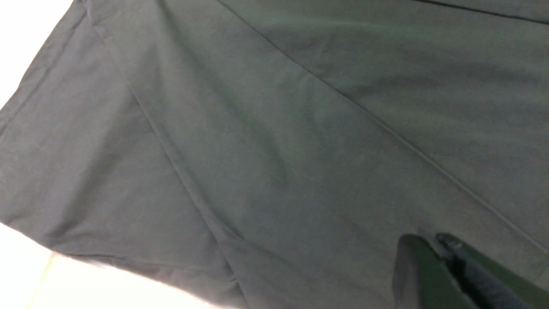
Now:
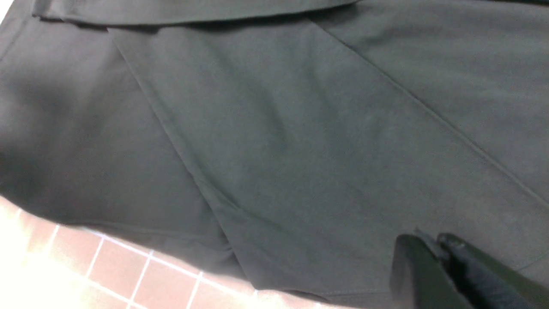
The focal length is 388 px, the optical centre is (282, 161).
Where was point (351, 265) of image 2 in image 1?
[349, 294]
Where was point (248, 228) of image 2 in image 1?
[251, 260]
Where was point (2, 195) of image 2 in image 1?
[18, 229]
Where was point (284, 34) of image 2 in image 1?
[285, 83]
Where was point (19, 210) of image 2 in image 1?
[33, 243]
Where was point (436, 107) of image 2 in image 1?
[423, 147]
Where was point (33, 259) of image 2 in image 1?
[44, 291]
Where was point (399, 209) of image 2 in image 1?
[392, 241]
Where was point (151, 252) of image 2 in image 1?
[158, 284]
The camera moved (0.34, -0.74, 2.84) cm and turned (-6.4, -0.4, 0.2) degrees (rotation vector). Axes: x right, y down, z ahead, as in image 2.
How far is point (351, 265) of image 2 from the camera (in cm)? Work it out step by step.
In image 1: (349, 294)
Lens distortion: small
Without the rotation = (349, 294) rotated by (6.4, 0.4, -0.2) degrees = (350, 247)
Shift in y = 247 - 265 = -18 px
Pixels from centre = 247 - 161 = 86 px
Depth = (focal length * move down - pixels from centre * move ahead) / shift = (388 * (-0.74) - 86 * 2.84) / (-18) = (-287.12 - 244.24) / (-18) = -531.36 / (-18) = 29.5 cm
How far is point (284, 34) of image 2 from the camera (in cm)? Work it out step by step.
In image 1: (285, 83)
Lens distortion: small
Without the rotation = (285, 83) rotated by (6.4, 0.4, -0.2) degrees = (287, 37)
Shift in x = 287 - 284 = 3 px, too small to triangulate
Depth by eye ~ 36.4 cm
